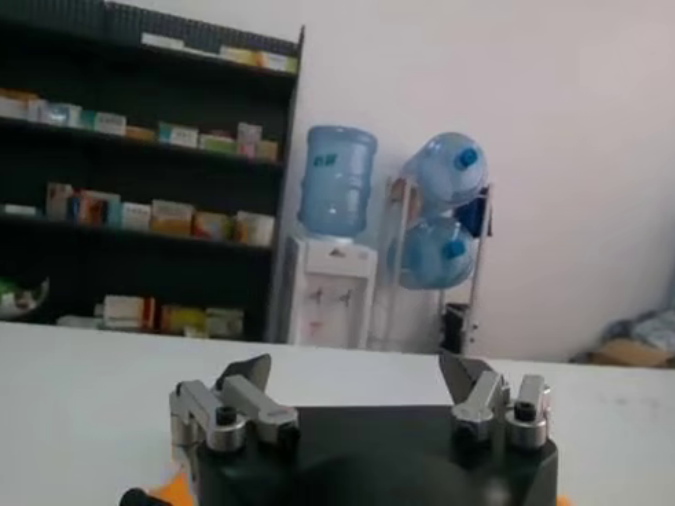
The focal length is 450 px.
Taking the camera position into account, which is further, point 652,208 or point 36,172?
point 652,208

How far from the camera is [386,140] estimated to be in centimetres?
198.2

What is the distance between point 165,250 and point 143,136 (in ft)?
1.453

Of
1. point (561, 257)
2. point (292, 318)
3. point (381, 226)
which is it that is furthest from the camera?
point (561, 257)

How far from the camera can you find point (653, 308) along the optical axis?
2402mm

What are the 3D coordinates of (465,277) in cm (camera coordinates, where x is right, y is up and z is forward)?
(47.7, -9.0, 168.5)

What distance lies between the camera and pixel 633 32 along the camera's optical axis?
7.035ft

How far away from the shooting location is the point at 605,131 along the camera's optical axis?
219.1 centimetres

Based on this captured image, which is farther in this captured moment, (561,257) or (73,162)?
(561,257)

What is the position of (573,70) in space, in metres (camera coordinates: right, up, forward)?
(1.114, 0.857, 2.113)

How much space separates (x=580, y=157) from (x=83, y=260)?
227.2cm

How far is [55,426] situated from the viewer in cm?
36.5

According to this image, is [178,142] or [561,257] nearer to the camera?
[178,142]

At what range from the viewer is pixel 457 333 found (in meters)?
1.954

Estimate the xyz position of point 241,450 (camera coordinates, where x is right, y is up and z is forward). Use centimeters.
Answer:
(-3.3, -6.7, 15.2)

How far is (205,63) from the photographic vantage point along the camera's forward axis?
1.580m

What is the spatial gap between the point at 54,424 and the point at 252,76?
1.493 m

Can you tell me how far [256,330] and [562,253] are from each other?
1539mm

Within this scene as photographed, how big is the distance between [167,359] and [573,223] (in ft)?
7.199

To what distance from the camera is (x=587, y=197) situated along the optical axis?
2.224m

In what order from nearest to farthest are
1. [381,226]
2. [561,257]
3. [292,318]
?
[292,318], [381,226], [561,257]

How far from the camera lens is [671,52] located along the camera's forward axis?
2.199 meters

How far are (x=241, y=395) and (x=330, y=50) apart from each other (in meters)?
1.930
